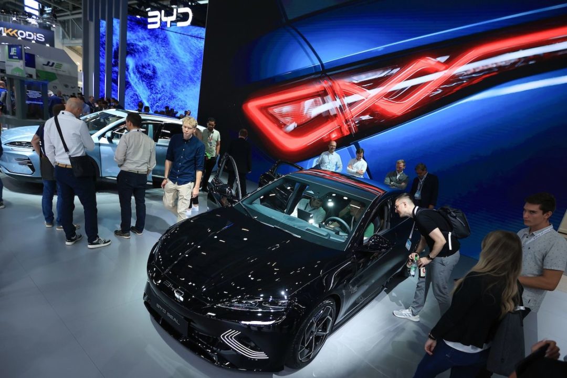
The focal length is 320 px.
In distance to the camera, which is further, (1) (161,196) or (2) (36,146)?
(1) (161,196)

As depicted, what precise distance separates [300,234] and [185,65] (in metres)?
15.7

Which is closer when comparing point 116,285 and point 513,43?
point 116,285

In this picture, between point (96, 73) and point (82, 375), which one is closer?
point (82, 375)

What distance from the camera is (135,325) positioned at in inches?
107

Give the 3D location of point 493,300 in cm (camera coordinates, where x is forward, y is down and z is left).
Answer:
(160, 56, -106)

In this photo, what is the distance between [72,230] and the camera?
12.4 ft

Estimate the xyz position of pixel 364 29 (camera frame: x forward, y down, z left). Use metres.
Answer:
(6.63, -3.35, -1.70)

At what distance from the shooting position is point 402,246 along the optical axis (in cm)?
366

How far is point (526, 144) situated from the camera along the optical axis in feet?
16.6

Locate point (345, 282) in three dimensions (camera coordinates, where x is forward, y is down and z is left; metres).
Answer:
(2.60, 0.77, -0.51)

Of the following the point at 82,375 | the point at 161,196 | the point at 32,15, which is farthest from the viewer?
the point at 32,15

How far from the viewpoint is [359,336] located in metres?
2.98

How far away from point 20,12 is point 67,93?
44.1 ft

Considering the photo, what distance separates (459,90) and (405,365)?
4925mm

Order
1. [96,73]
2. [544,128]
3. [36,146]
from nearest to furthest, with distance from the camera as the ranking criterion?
[36,146] → [544,128] → [96,73]

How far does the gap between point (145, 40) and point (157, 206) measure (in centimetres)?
1433

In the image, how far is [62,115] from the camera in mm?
3305

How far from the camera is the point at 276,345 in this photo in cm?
218

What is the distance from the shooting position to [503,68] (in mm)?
5238

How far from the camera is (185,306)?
7.25 ft

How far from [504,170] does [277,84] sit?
5.22m

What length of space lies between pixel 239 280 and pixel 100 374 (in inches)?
44.7
